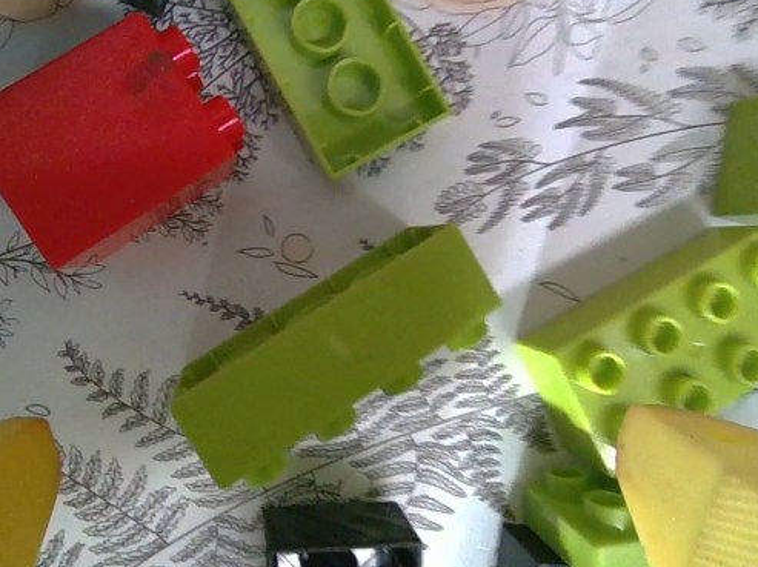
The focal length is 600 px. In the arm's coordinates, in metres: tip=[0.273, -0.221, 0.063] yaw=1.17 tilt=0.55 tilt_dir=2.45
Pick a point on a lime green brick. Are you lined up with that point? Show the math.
Lime green brick: pixel (286, 380)
Spot straight below the gripper: (320, 417)
Gap right in the picture ≈ -0.006 m
Gap up in the picture ≈ 0.007 m
Picture right, in the arm's axes = (cos(yaw), sin(yaw)) = (cos(1.17), sin(1.17)) = (0.390, 0.921)
Picture up, in the arm's axes = (-sin(yaw), cos(yaw)) = (-0.921, 0.390)
Move = gap right * picture right + gap up * picture up = -0.006 * (0.390, 0.921) + 0.007 * (-0.921, 0.390) = (-0.009, -0.003) m
Goal = tip + move = (0.273, -0.221) + (-0.009, -0.003) = (0.264, -0.224) m
Distance to move = sqrt((-0.009)^2 + (-0.003)^2) = 0.009 m
Lined up (within 0.02 m)? 0.009 < 0.02, so yes
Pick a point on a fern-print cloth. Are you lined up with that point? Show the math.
Fern-print cloth: pixel (591, 68)
Spot straight below the gripper: (320, 417)
Gap right in the picture ≈ 0.077 m
Gap up in the picture ≈ 0.078 m
Picture right, in the arm's axes = (cos(yaw), sin(yaw)) = (cos(1.17), sin(1.17)) = (0.390, 0.921)
Picture up, in the arm's axes = (-sin(yaw), cos(yaw)) = (-0.921, 0.390)
Move = gap right * picture right + gap up * picture up = 0.077 * (0.390, 0.921) + 0.078 * (-0.921, 0.390) = (-0.042, 0.101) m
Goal = tip + move = (0.273, -0.221) + (-0.042, 0.101) = (0.231, -0.120) m
Distance to move = sqrt((-0.042)^2 + 0.101^2) = 0.109 m
Lined up (within 0.02 m)? 0.109 >= 0.02, so no
